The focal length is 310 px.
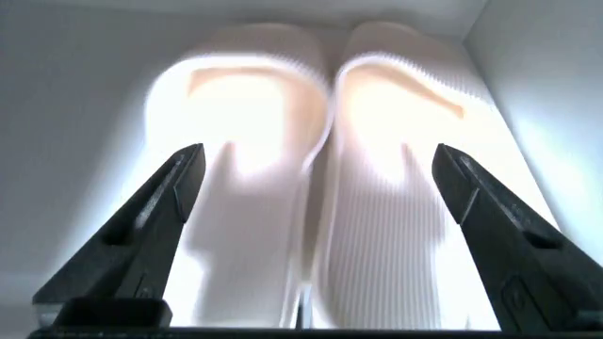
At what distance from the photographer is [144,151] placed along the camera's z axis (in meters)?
0.223

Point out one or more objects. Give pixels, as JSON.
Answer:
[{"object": "white slippers", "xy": [283, 179]}]
